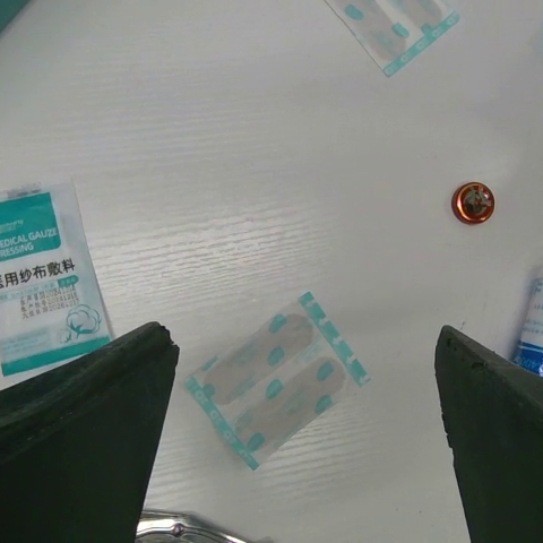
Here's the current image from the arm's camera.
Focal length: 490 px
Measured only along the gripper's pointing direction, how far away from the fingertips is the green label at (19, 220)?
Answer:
About 10.9 centimetres
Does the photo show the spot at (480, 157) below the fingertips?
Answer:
No
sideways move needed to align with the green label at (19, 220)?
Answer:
Left: 15.9 centimetres
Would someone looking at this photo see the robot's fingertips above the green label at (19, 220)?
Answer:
No
